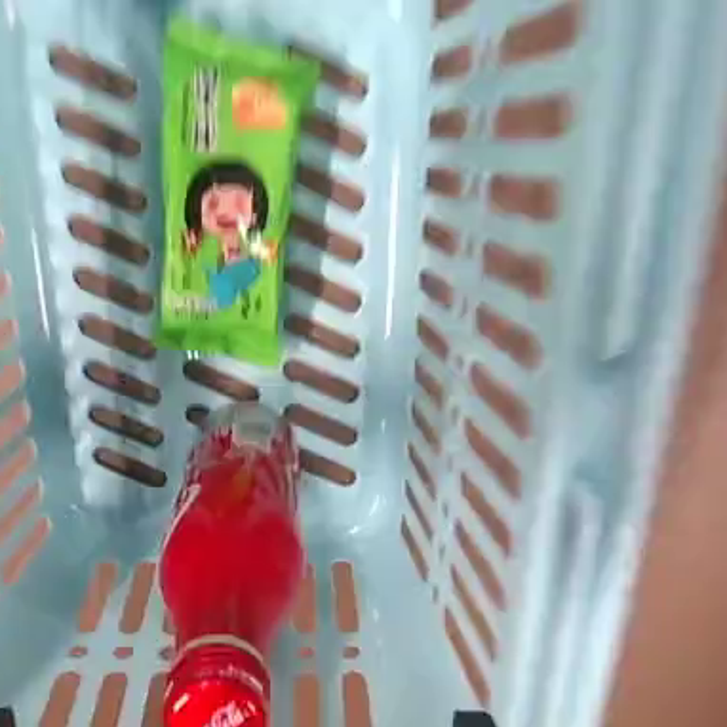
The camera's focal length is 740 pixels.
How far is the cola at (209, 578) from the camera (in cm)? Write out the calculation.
Physical size: about 4.6 cm
Endpoints: (159, 568), (293, 596)
Apparent size = sqrt((293 - 159)^2 + (596 - 568)^2) = 137 px
Distance = focal length * physical size / apparent size = 740 * 4.6 / 137 = 24.8 cm
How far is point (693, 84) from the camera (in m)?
0.139
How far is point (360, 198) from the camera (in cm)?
31.3
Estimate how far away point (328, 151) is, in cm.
30.6
